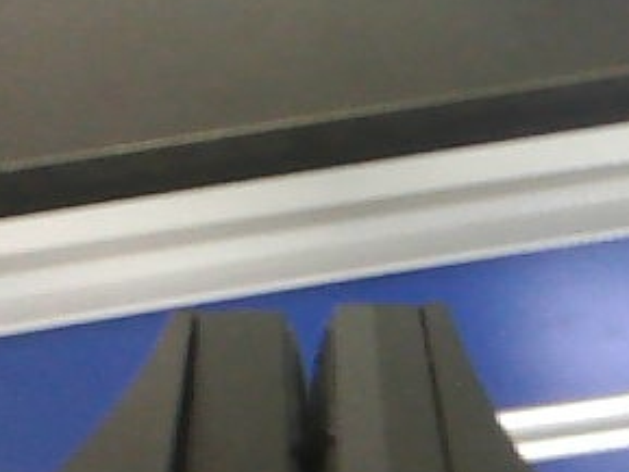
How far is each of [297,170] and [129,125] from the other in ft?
0.201

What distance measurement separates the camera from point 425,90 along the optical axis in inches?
14.42

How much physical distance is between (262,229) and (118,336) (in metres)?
0.087

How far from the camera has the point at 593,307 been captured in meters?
0.476

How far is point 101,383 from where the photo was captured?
1.591ft

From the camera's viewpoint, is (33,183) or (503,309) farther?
(503,309)

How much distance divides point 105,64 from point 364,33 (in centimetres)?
10.0

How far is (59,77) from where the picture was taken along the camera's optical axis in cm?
40.3

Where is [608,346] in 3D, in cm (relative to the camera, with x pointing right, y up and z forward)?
(13.3, -4.9, 49.6)

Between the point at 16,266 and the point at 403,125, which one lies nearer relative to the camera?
the point at 403,125

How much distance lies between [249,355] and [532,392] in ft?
1.386

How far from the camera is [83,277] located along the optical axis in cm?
44.0

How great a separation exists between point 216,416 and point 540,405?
44.0 centimetres

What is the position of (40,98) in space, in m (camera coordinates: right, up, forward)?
(-0.101, 0.051, 0.393)

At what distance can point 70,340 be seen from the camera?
0.464 meters

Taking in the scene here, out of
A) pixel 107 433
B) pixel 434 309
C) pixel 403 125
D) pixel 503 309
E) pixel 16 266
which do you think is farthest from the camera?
pixel 503 309

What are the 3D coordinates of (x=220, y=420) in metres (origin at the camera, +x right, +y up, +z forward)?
(-0.008, -0.017, 0.101)

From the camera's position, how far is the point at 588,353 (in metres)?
0.497

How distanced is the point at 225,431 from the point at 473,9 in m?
0.325

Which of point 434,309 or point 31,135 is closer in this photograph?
point 434,309

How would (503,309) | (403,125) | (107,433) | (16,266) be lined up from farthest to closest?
(503,309), (16,266), (403,125), (107,433)

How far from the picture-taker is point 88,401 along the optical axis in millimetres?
491

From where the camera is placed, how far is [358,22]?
404mm
